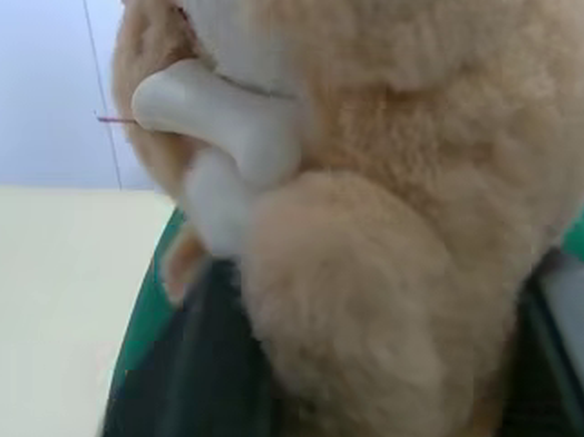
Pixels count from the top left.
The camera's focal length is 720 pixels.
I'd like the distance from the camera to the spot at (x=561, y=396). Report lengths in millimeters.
61 mm
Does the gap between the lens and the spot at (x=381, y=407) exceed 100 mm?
No
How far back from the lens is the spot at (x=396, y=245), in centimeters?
6.7 cm
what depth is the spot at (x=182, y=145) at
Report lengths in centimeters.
8.8 cm
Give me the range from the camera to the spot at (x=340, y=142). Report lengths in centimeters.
7.2 cm
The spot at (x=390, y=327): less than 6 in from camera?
Yes
